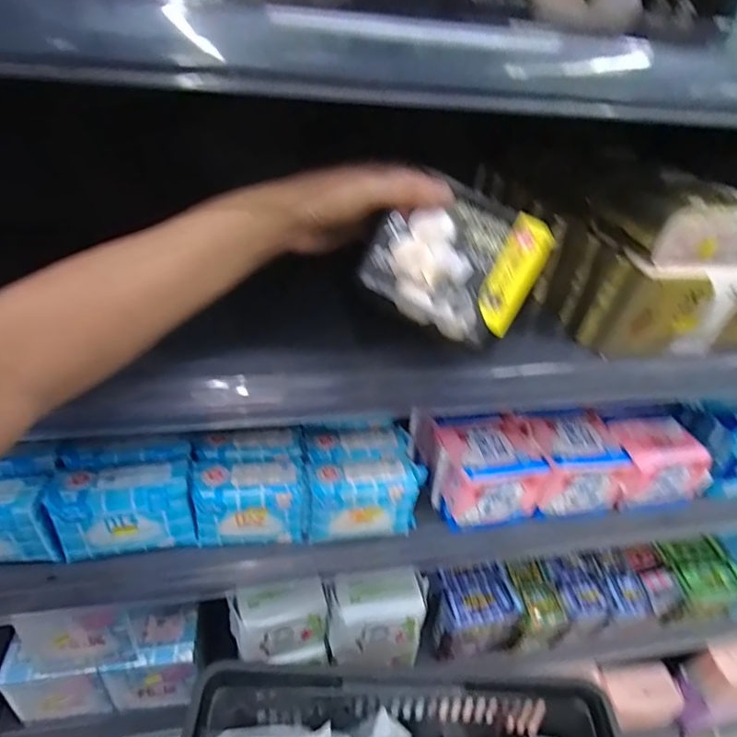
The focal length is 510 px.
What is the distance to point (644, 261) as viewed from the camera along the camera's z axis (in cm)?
41.7

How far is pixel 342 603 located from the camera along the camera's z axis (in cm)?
65.9

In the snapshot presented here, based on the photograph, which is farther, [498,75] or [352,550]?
[352,550]

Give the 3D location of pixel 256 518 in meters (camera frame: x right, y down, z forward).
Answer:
(-0.115, 0.154, 0.524)

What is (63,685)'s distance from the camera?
635 millimetres

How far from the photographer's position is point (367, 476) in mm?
524

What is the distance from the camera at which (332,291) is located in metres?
0.466

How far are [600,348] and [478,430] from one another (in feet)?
0.584

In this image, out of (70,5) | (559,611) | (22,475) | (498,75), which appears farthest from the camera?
(559,611)

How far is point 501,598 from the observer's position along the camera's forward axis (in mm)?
749

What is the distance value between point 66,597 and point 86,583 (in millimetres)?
22

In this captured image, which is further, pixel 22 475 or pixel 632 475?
pixel 632 475

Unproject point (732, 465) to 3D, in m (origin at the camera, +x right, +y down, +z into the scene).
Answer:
(0.446, 0.119, 0.622)

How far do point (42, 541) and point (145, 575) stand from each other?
0.335 ft

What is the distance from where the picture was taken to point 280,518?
1.731 ft

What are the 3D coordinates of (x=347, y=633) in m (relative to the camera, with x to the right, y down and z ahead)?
(-0.027, 0.339, 0.651)

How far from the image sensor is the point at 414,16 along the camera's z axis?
0.286 metres

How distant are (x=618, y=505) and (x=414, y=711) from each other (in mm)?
349

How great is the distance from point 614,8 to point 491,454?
40.2 centimetres

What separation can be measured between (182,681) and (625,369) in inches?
26.31

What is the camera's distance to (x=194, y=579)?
1.771 feet

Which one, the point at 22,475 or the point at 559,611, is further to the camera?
the point at 559,611

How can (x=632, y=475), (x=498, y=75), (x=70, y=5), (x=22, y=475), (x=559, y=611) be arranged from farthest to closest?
1. (x=559, y=611)
2. (x=632, y=475)
3. (x=22, y=475)
4. (x=498, y=75)
5. (x=70, y=5)
